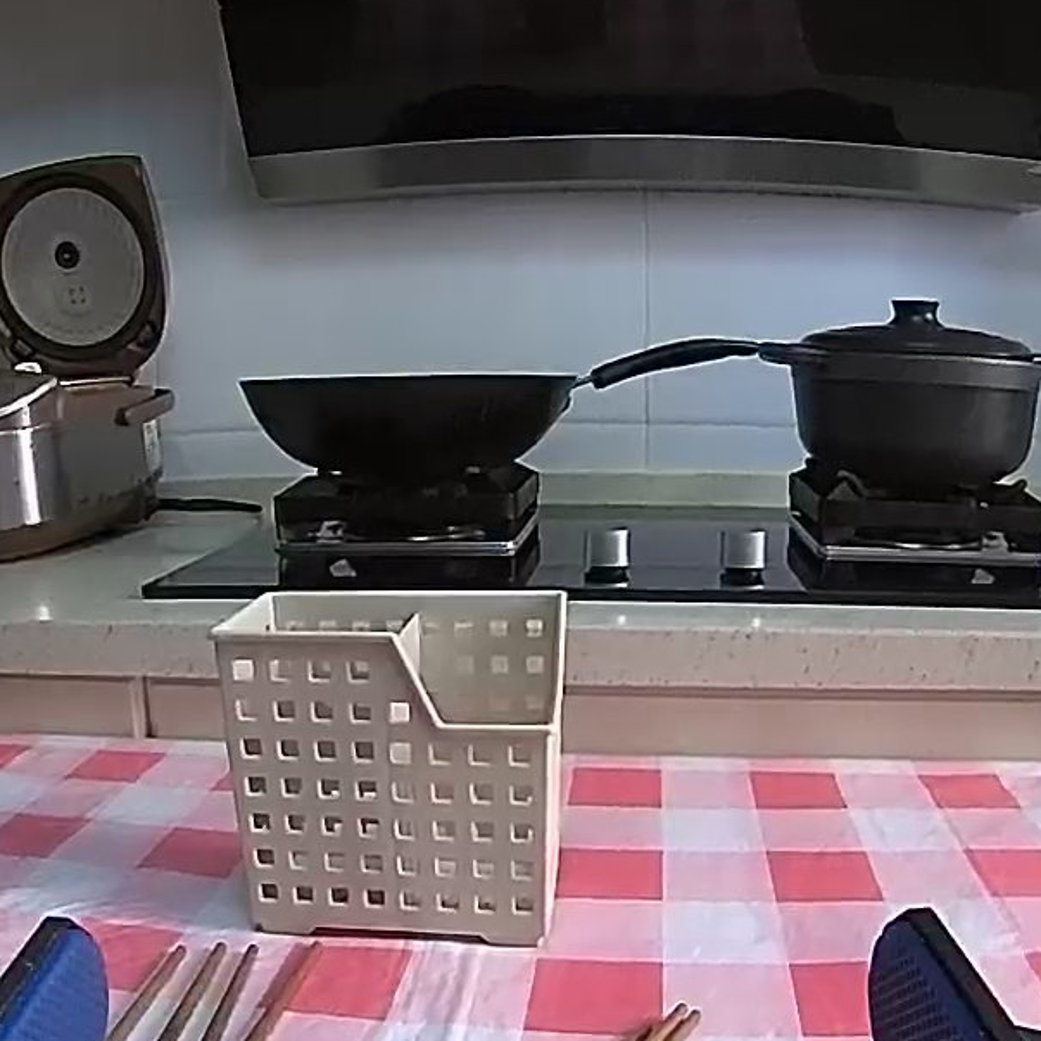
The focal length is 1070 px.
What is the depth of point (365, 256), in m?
1.215
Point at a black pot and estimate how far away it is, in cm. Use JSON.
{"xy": [927, 406], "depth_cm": 80.6}
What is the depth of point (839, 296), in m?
1.154
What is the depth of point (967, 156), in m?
0.988
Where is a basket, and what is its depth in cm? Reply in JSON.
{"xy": [391, 725], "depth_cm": 45.3}
